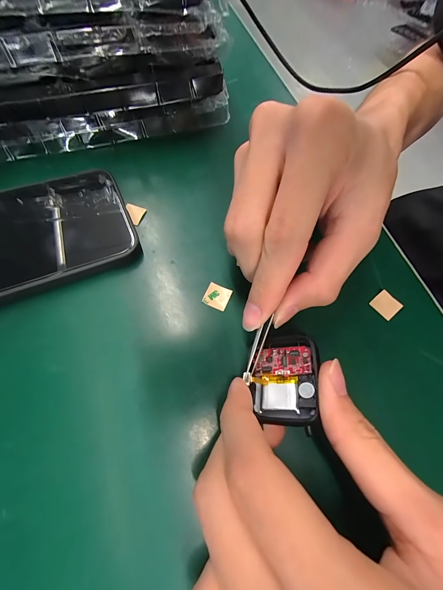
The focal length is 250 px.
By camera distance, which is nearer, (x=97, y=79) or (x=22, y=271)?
(x=97, y=79)

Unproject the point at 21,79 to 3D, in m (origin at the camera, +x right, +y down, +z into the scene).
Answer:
(-0.131, -0.140, 0.163)

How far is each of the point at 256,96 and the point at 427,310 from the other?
276 millimetres

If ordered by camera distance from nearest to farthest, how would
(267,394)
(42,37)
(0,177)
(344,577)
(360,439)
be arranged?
(344,577), (360,439), (267,394), (42,37), (0,177)

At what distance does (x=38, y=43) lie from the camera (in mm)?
151

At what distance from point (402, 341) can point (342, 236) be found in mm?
84

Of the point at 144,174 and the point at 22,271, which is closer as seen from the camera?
the point at 144,174

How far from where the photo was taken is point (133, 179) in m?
0.225

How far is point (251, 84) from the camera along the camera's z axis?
270 mm

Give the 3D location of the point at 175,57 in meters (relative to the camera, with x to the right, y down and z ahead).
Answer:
(-0.032, -0.168, 0.179)

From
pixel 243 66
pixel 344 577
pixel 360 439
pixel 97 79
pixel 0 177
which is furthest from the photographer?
pixel 243 66

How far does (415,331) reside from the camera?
160 mm

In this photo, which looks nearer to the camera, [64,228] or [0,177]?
[0,177]

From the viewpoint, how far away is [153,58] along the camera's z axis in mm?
173

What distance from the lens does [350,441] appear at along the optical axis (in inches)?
3.86

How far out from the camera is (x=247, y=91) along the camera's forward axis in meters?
0.272

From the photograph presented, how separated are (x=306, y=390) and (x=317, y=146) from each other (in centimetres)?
10.5

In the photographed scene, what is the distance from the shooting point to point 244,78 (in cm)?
25.9

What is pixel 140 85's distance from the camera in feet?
0.567

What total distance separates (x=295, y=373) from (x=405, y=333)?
0.085 m

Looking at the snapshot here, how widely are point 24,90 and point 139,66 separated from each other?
77 mm

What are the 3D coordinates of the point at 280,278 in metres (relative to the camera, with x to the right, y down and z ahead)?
(0.028, -0.008, 0.121)
